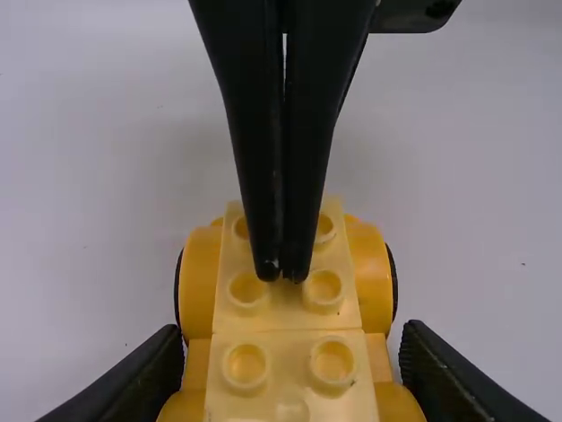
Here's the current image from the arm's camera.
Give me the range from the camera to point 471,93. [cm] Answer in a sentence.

From the viewpoint of this photo, point 471,93 is 19.9 cm away.

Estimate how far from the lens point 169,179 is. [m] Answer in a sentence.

The estimated depth of point 169,179 from the camera is 0.156 m.

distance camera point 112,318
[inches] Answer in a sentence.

Relative to the camera, point 112,318 sits at a depth of 4.5 in.

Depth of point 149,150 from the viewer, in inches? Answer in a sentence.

The estimated depth of point 149,150 from the camera is 6.6 in.

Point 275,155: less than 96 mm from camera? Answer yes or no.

yes

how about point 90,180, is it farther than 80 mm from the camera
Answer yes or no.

yes

